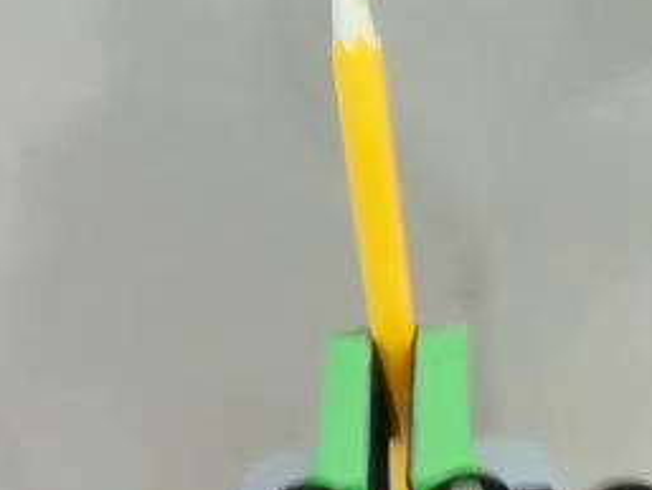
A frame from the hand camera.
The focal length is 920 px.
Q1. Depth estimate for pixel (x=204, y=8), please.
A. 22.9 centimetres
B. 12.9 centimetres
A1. A

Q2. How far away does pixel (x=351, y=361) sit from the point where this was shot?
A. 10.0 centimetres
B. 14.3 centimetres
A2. B

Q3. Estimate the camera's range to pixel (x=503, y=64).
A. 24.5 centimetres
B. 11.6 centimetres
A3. A

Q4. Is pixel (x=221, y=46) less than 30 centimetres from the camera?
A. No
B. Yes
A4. B

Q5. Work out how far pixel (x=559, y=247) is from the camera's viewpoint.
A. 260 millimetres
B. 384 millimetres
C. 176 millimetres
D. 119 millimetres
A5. A

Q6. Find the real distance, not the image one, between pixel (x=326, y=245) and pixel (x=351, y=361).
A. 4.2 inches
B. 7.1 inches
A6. A

